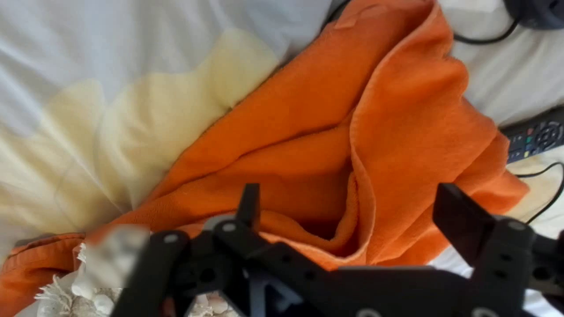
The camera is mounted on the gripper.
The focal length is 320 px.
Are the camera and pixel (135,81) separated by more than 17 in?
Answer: Nope.
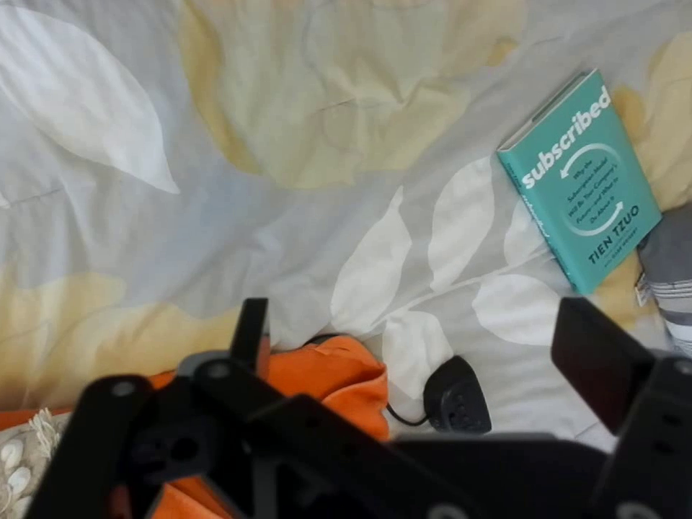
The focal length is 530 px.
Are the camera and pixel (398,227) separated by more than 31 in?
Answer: Nope.
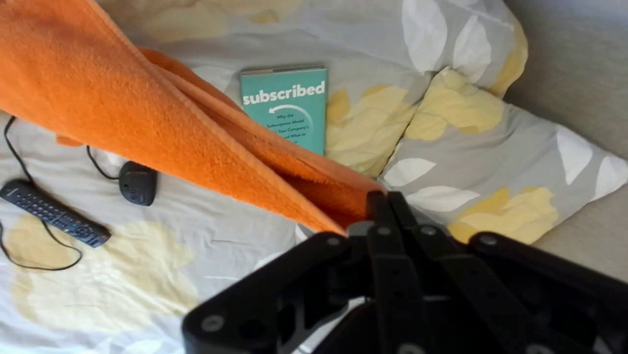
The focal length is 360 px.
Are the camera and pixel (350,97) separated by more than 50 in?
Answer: Nope.
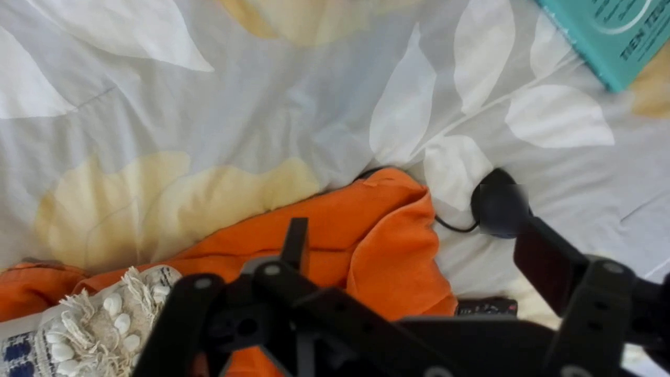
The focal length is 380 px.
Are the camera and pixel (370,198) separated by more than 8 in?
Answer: Yep.
